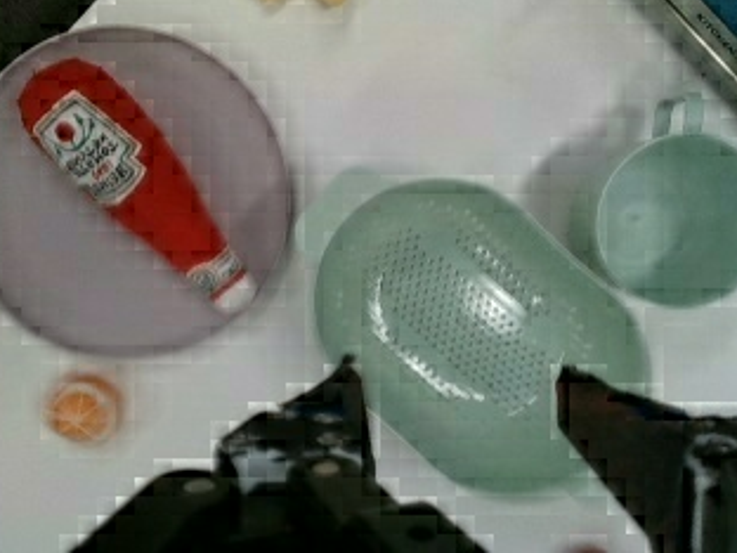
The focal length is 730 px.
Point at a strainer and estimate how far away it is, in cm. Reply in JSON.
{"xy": [461, 306], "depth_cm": 53.4}
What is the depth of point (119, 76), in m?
0.55
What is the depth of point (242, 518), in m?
0.10
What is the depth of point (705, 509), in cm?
12.0
